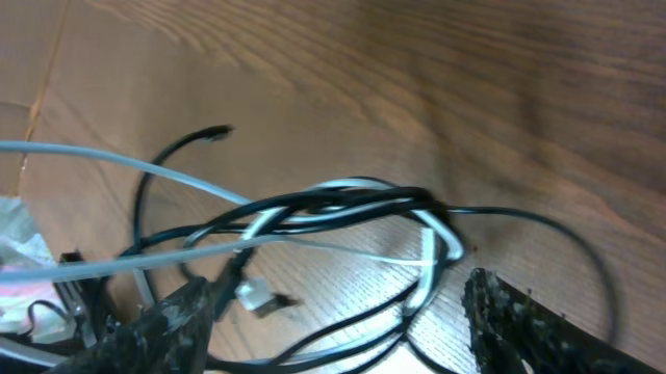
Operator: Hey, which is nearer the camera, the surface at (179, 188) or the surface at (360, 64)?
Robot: surface at (360, 64)
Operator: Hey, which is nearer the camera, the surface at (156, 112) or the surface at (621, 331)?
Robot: surface at (621, 331)
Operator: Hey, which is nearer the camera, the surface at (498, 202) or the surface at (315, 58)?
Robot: surface at (498, 202)
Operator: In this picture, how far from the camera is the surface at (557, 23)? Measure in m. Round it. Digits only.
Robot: 0.21
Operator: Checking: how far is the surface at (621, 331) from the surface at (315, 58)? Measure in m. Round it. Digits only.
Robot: 0.29
